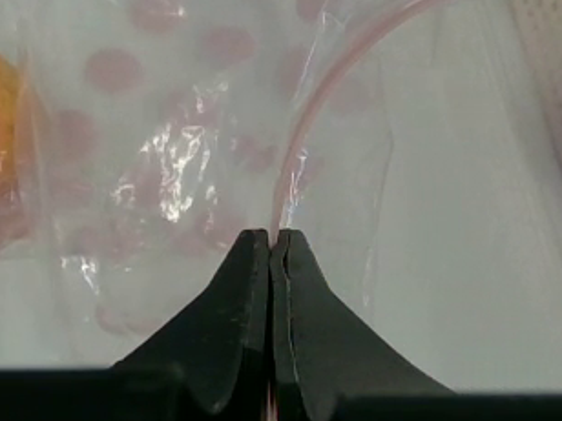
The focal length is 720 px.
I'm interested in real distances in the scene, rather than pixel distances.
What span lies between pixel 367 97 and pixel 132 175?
14.4 centimetres

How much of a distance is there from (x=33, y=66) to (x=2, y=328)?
4.62 inches

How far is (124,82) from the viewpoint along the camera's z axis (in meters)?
0.335

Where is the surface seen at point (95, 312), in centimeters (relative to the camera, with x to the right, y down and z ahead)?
(-7.8, 4.3, 30.3)

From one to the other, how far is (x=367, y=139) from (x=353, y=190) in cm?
3.2

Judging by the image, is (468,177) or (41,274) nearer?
(41,274)

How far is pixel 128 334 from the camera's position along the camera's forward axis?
0.306 m

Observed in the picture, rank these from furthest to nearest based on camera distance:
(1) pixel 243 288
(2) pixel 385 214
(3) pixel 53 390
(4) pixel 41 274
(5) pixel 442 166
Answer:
(5) pixel 442 166 > (2) pixel 385 214 > (4) pixel 41 274 > (1) pixel 243 288 > (3) pixel 53 390

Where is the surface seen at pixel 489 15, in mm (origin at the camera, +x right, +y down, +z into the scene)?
(135, -127, 455)

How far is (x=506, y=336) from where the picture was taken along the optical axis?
39.1 centimetres

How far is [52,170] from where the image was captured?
309 millimetres

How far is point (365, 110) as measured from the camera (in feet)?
1.285

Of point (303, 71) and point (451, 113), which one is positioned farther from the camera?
point (451, 113)

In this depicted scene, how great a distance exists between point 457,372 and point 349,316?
11.37 inches

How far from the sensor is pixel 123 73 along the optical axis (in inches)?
13.22

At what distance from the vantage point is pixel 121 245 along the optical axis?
12.38 inches

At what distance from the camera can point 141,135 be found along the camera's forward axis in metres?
0.331

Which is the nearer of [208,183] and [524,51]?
[208,183]

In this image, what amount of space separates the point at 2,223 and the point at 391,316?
0.625ft

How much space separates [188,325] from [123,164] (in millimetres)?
239

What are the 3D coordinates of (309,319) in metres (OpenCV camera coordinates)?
(0.004, 0.015, 0.098)

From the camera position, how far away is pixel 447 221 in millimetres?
395

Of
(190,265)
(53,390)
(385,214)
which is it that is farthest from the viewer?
(385,214)
